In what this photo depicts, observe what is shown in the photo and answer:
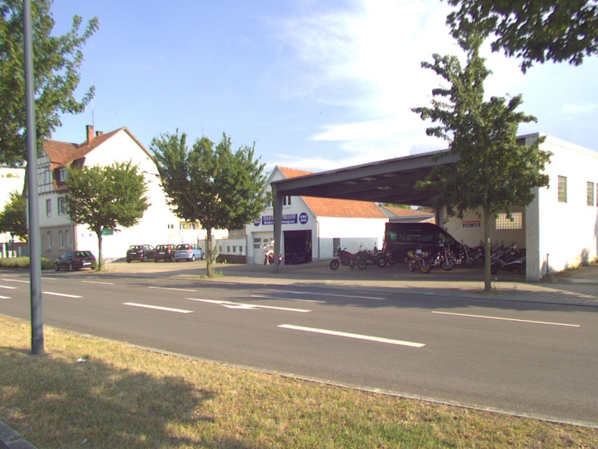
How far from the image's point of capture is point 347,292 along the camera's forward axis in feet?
51.7

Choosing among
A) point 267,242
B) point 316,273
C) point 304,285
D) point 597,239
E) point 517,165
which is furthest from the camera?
point 267,242

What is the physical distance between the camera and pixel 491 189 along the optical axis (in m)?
13.9

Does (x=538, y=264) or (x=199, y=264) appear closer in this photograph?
(x=538, y=264)

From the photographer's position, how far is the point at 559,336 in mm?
7550

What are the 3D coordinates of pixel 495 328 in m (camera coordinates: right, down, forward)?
(3.61, 1.86, 8.54)

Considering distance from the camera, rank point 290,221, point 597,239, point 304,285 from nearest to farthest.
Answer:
point 304,285, point 597,239, point 290,221

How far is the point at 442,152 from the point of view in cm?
1913

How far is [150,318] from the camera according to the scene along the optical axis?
10078 millimetres

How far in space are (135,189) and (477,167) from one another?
74.7 feet

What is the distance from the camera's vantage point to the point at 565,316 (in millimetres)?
9999

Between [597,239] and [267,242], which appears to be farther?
[267,242]

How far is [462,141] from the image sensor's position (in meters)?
14.6

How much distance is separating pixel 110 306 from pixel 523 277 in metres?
15.1

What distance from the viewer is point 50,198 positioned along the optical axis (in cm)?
4406

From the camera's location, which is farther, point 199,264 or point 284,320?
point 199,264

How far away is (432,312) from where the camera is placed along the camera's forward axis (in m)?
10.8

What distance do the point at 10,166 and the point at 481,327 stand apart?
937 centimetres

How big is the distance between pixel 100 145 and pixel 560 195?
3774 centimetres

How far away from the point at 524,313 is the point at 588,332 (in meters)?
2.42

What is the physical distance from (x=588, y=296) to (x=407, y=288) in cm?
545

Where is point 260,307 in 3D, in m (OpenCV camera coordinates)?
(-0.99, 2.07, 11.94)

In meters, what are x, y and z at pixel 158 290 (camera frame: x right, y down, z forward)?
(-5.46, 2.48, 18.12)
